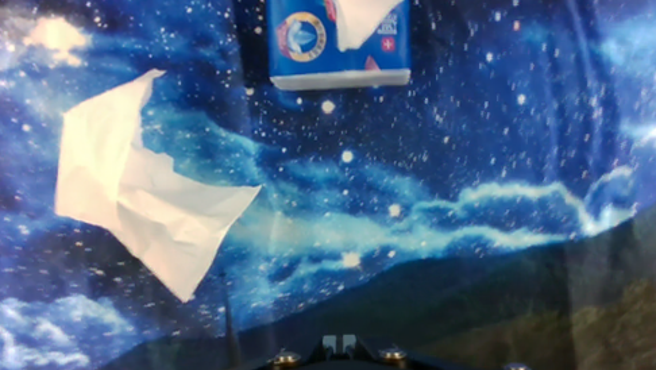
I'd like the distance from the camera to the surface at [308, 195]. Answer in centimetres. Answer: 44.3 cm.
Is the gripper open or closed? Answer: It looks closed
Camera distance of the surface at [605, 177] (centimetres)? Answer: 43.0 cm.
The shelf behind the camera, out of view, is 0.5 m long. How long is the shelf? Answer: 0.5 m
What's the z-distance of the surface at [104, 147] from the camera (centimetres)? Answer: 40.1 cm.
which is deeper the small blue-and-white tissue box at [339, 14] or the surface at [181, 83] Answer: The surface at [181, 83].
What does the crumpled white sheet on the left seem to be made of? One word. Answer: Paper
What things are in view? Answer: A white tissue, a blue tissue pack, a starry-sky cloth and part of the gripper
